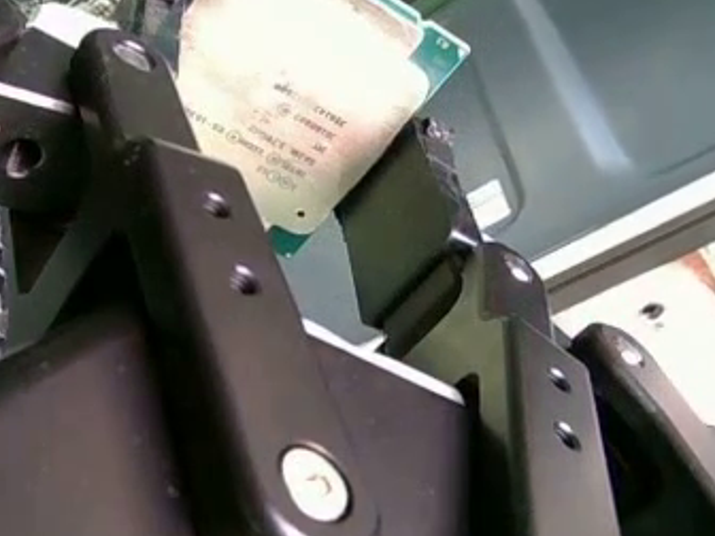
Operator: Please compute the straight-line distance between the spot at pixel (169, 490) and the spot at pixel (115, 43).
[A] 6.7 cm
[B] 13.1 cm
[C] 25.4 cm
[D] 49.3 cm
Robot: A
Operator: How much distance lies between the spot at pixel (143, 513) and the spot at pixel (175, 454), point to point?
Robot: 0.7 cm
Operator: What's the distance to the spot at pixel (169, 490) from the camera position?
[A] 14.2 cm
[B] 6.8 cm
Robot: B
Operator: Which of these two is further from the camera: the spot at pixel (143, 513), the spot at pixel (550, 332)?
[A] the spot at pixel (550, 332)
[B] the spot at pixel (143, 513)
Robot: A
Operator: I'm trying to figure out how much farther back the spot at pixel (473, 164) is than the spot at pixel (175, 454). Any idea?
[A] 41.9 cm
[B] 19.1 cm
[C] 8.7 cm
Robot: B
Operator: I'd like to know which is nearer the camera: the spot at pixel (279, 226) or the spot at pixel (115, 43).
[A] the spot at pixel (115, 43)
[B] the spot at pixel (279, 226)
Robot: A
Operator: How much distance lies between the spot at pixel (279, 226) and the spot at pixel (473, 164), point to point?
[A] 11.3 cm
[B] 18.4 cm
Robot: A
